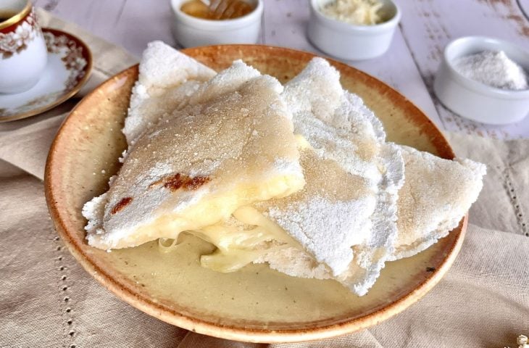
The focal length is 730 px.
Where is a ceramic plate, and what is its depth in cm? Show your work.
Position in the image: (248, 286)
Endpoints: (46, 184), (446, 271)
Apparent size = √((446 - 46)² + (271 - 184)²) = 409 px
Physical size ≈ 24.0 cm
Depth = focal length × physical size / apparent size = 730 × 24.0 / 409 = 42.8 cm
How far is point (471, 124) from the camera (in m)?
0.631
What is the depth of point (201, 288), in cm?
42.1
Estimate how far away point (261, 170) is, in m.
0.413
